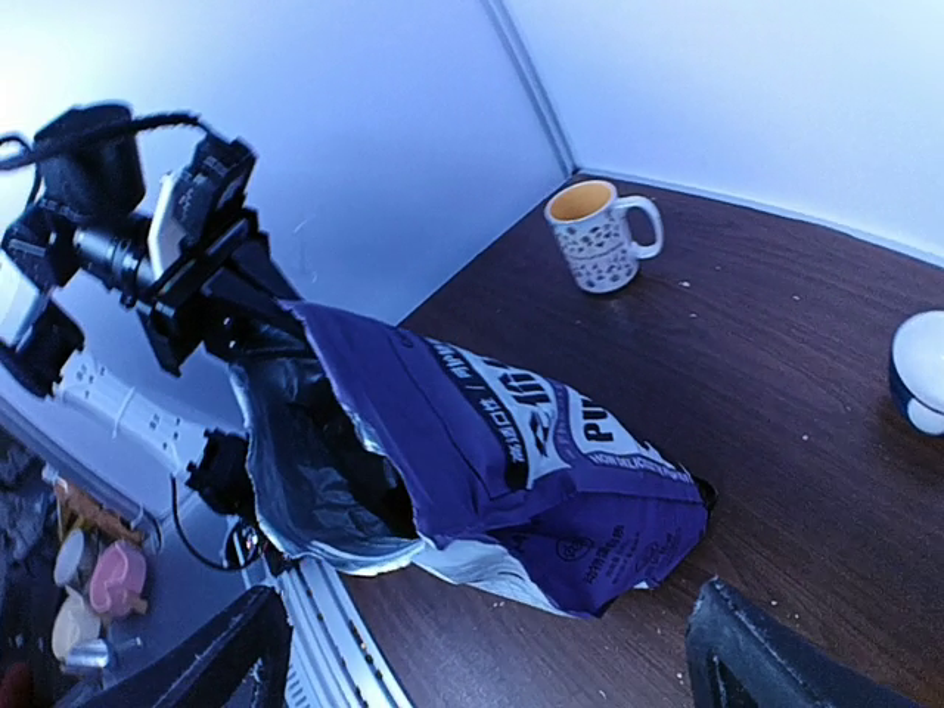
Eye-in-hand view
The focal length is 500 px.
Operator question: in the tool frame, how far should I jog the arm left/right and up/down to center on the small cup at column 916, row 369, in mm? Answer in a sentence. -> The in-plane displacement from the gripper axis to the small cup at column 916, row 369 amounts to 365 millimetres to the right and 51 millimetres down.
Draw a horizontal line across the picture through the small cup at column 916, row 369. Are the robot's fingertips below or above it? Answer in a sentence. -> In the picture, the robot's fingertips are below the small cup at column 916, row 369.
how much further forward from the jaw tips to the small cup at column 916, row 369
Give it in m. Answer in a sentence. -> In the gripper's forward direction, the gap from the tips to the small cup at column 916, row 369 measures 0.215 metres.
